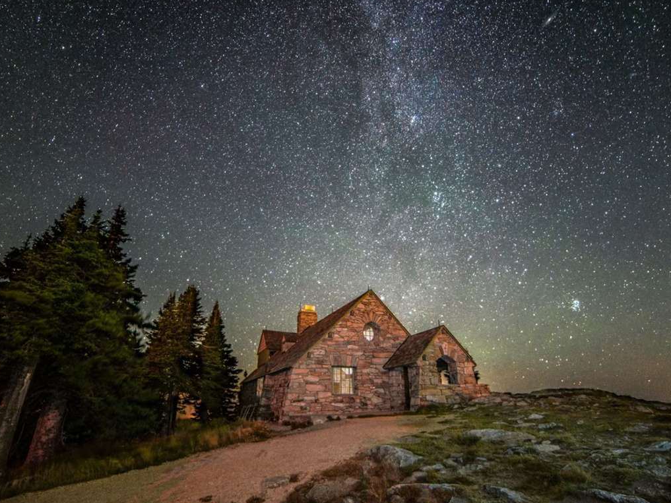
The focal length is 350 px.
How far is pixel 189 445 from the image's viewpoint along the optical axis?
40.9 ft

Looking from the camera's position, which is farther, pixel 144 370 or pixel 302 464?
pixel 144 370

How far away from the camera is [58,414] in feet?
40.3

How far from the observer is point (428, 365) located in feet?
59.8

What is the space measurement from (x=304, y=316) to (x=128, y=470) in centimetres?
2523

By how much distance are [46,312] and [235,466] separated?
24.4ft

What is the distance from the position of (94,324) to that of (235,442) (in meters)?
6.68

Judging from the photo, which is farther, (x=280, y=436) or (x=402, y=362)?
(x=402, y=362)

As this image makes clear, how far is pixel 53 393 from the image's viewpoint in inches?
471

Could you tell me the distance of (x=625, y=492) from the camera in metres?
4.98

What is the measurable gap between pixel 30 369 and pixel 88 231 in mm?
5003

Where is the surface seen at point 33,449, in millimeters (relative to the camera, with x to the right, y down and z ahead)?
(-10216, 6740, 11690)

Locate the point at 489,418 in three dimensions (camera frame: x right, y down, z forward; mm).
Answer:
(5480, 5986, 12165)

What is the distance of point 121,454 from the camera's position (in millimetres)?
11597

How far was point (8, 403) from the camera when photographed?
32.7ft

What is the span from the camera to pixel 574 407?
12.7 m

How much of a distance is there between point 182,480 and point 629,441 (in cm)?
1014

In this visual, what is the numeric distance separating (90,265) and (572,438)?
15.5 metres

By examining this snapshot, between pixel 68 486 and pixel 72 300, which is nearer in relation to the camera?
pixel 68 486

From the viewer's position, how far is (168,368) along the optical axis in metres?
21.8

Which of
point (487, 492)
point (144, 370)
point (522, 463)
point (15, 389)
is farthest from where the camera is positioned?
point (144, 370)

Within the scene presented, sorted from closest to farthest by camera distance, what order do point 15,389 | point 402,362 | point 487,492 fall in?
point 487,492
point 15,389
point 402,362

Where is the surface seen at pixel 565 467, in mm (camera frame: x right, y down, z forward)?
(3940, 3731, 5834)
